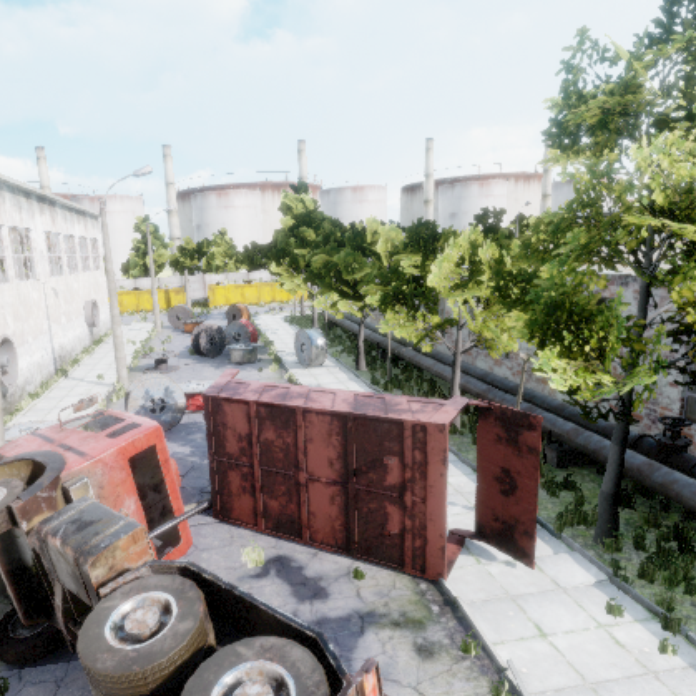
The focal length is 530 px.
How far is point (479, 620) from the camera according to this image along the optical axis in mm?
9100

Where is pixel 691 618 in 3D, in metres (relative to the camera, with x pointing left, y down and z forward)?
(-5.55, 4.47, 9.31)

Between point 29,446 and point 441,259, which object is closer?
point 29,446

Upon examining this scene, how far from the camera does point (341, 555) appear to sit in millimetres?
10928

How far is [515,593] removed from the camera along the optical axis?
983 centimetres

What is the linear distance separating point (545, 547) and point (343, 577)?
14.1ft

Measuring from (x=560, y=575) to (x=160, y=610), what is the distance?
26.0 feet

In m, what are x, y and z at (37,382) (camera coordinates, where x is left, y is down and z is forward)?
(15.63, 1.78, 24.90)

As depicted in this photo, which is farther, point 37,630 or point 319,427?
point 319,427

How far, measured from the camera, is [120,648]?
469cm

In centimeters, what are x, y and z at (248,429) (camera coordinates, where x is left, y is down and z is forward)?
(222, 180, 1138)

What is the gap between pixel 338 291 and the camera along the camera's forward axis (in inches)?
976

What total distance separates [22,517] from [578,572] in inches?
385

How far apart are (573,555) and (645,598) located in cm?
154

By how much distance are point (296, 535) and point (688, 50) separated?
10.8 meters

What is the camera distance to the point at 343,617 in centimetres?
907

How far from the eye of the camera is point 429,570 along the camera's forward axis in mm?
10070

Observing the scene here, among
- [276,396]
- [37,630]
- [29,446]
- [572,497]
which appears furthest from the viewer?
[572,497]

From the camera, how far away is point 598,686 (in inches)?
308

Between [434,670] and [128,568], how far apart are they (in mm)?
4861

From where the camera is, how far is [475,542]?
11.5 meters

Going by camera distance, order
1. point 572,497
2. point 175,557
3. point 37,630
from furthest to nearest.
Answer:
point 572,497
point 175,557
point 37,630
